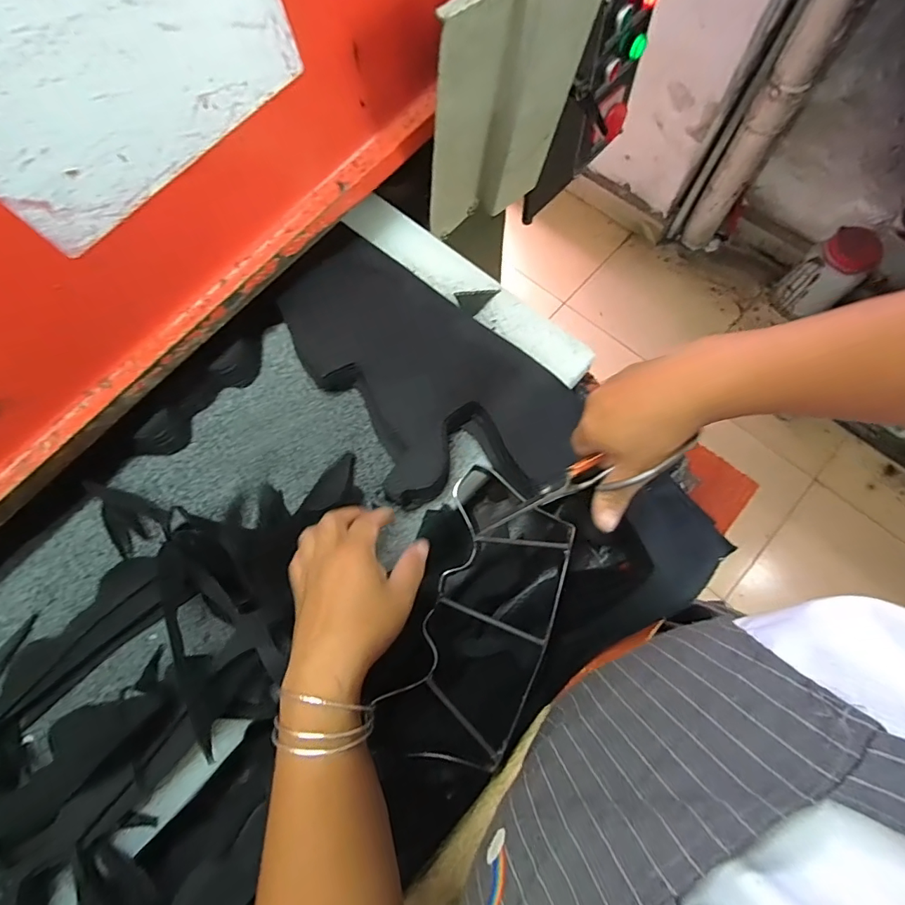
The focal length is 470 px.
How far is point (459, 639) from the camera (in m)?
0.416
